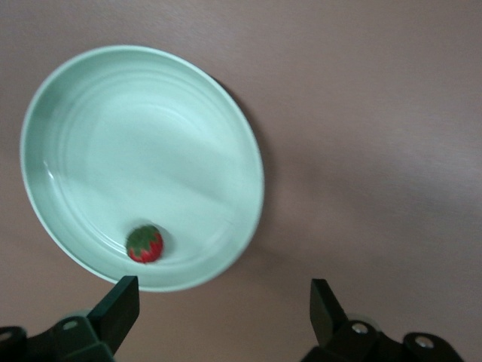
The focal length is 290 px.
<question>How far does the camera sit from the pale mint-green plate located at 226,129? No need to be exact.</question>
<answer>22 cm</answer>
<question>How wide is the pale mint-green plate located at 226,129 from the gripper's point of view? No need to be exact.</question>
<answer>20 cm</answer>
